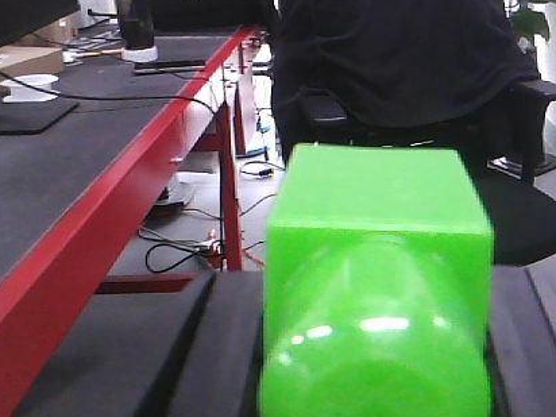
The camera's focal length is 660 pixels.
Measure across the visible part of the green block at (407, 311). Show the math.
Real size ≈ 3.0 cm
Edges: (265, 310), (486, 313)
Size in the image = √((486 − 265)² + (313 − 310)²) = 221 px
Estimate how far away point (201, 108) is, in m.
1.421
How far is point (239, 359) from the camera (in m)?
0.090
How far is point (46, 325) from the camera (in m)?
0.706
